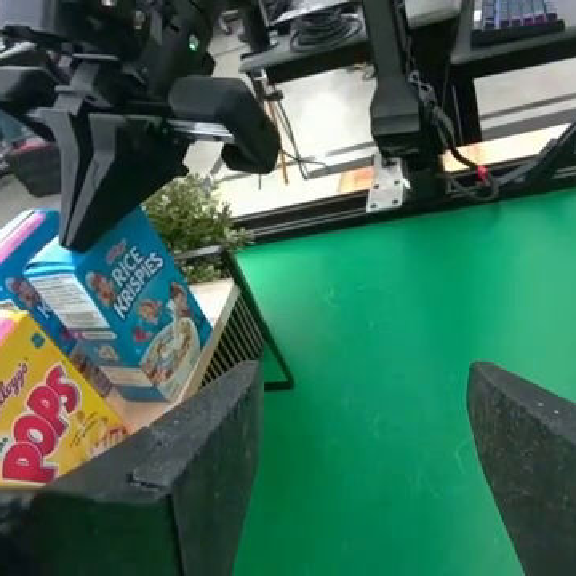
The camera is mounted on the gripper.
- Where along the depth axis is the blue cereal box at (114, 288), counting from the camera?
[A] 16.4 centimetres
[B] 56.3 centimetres
[C] 8.9 centimetres
[D] 30.4 centimetres
- D
- Can you estimate how wide the blue cereal box at (114, 288) actually is?
[A] 7.6 centimetres
[B] 4.7 centimetres
[C] 12.4 centimetres
[D] 20.2 centimetres
- A
